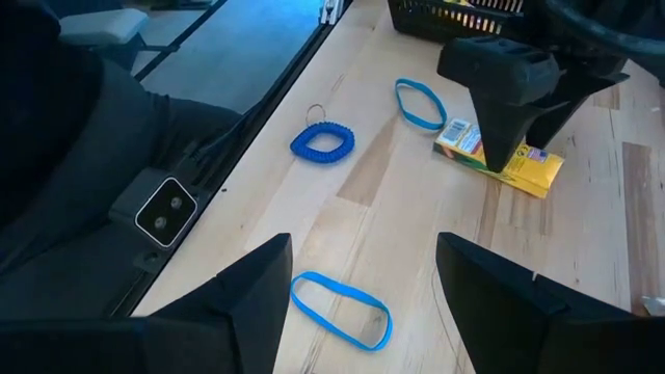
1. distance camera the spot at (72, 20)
Roughly 63.9 centimeters
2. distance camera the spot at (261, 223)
Roughly 27.6 centimeters
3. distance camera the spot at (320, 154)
Roughly 30.1 centimeters
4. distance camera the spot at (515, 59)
Roughly 17.4 centimeters
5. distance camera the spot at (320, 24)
Roughly 43.8 centimeters
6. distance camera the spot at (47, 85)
Roughly 44.7 centimeters
